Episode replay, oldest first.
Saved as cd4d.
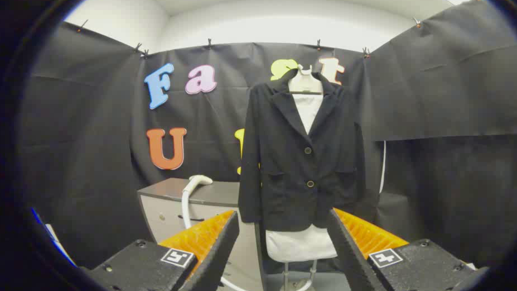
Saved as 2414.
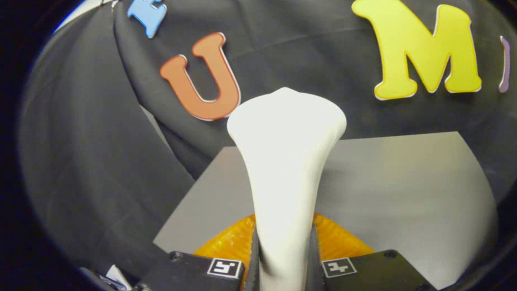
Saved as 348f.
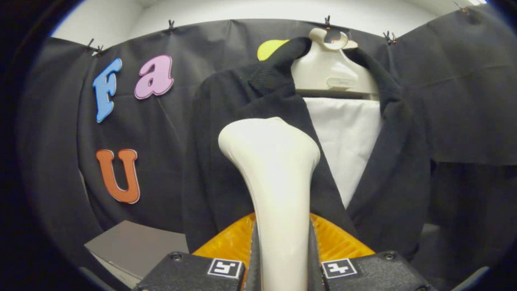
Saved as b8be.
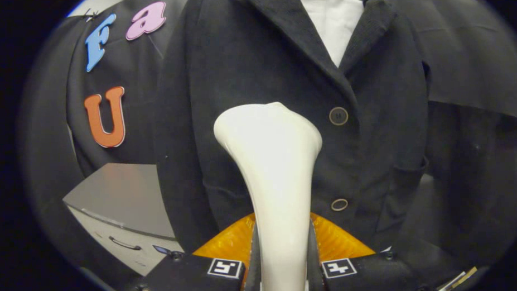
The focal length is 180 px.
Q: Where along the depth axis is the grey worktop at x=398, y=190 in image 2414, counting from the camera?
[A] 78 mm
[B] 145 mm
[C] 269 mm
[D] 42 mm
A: B
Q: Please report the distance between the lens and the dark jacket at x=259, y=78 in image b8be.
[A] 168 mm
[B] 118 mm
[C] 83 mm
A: A
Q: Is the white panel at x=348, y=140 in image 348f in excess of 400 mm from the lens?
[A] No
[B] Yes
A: A
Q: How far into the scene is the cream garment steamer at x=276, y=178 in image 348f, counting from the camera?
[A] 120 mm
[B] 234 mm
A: A
